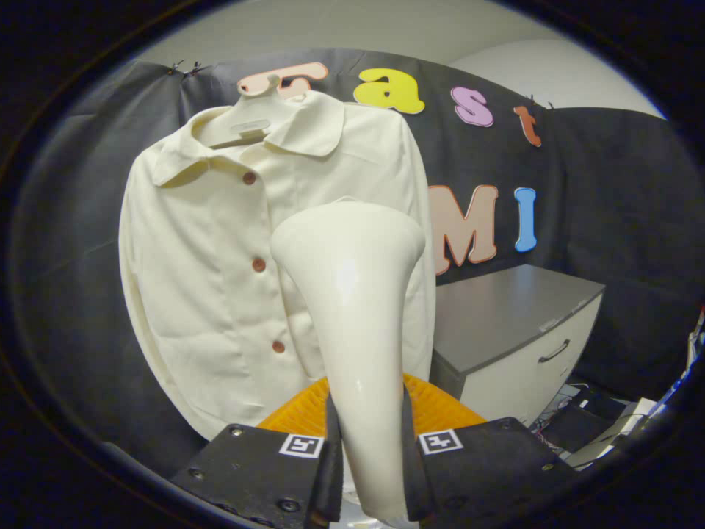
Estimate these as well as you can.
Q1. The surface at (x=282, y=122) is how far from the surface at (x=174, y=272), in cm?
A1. 22.3

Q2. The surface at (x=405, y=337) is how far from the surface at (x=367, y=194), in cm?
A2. 19.2

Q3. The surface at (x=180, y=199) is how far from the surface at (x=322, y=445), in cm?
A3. 27.8

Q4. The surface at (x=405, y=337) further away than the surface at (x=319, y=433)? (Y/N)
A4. Y

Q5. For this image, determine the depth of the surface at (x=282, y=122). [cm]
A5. 21.4

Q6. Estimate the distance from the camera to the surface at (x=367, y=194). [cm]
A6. 24.8

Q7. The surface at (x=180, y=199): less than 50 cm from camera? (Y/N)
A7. Y

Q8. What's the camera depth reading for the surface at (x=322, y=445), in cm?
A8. 5.9

